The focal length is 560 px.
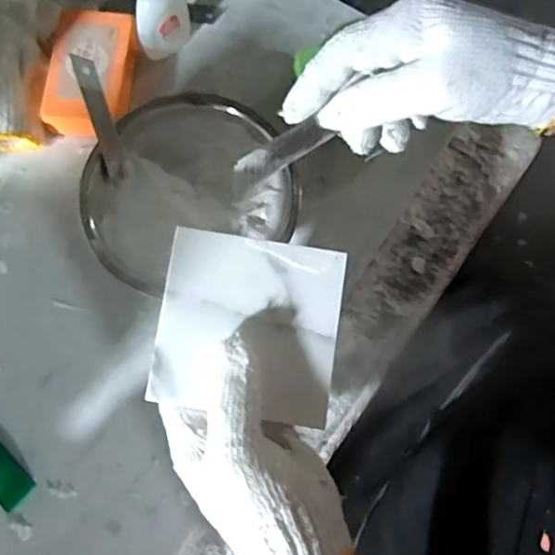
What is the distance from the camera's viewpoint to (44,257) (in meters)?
0.407

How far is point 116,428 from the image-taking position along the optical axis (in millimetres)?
384

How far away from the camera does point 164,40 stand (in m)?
0.429

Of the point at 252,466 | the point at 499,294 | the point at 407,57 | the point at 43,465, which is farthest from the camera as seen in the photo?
the point at 499,294

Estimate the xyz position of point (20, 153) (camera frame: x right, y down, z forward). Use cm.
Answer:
(-20.3, -9.8, 42.2)

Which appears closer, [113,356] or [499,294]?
[113,356]

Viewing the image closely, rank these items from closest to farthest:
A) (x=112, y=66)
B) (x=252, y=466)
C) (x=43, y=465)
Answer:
1. (x=252, y=466)
2. (x=43, y=465)
3. (x=112, y=66)

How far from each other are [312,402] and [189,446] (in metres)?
0.072

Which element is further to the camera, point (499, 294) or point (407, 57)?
point (499, 294)

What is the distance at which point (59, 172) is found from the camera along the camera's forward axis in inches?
16.60

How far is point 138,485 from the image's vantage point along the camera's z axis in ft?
1.237

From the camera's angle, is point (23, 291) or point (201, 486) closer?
point (201, 486)

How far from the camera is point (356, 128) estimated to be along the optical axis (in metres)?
0.334

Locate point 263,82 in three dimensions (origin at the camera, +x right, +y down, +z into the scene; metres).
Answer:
(-0.012, -0.157, 0.448)

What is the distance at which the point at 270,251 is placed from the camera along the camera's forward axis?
0.326 metres

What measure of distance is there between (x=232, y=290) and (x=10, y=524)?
0.226 metres

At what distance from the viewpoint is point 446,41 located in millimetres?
296

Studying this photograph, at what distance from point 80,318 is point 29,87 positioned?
0.592ft

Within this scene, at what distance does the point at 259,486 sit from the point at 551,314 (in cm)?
32.3

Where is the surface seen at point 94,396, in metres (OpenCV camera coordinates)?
(-0.130, 0.084, 0.389)

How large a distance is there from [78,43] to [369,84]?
23.7 cm

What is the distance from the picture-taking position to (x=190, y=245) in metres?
0.322

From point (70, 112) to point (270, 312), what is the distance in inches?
8.66
